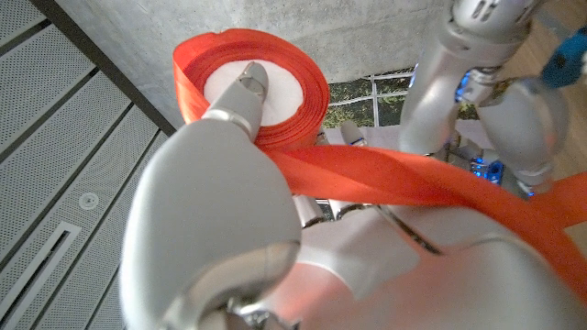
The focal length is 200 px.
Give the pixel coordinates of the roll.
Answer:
(284,95)

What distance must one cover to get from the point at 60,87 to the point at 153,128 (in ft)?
1.442

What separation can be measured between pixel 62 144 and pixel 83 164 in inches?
4.16

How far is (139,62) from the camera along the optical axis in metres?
1.043

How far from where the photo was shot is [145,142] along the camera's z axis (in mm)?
1229

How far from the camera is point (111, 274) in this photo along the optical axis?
1.036m

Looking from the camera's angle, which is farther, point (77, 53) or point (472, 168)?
point (77, 53)

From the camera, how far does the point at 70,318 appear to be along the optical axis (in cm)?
89.0

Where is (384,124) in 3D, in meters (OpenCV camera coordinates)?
(0.318, -0.141, 0.678)

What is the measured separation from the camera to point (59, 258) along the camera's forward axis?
86.3 cm

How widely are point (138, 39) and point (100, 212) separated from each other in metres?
0.780

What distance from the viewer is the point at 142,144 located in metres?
1.214

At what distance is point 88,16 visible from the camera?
0.891 meters

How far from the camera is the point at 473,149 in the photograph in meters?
0.225

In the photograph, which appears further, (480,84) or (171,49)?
(171,49)

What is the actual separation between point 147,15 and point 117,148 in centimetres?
63.3

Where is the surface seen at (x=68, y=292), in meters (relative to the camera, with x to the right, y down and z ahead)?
(-0.959, 0.490, 0.888)

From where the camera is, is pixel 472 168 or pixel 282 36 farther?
pixel 282 36
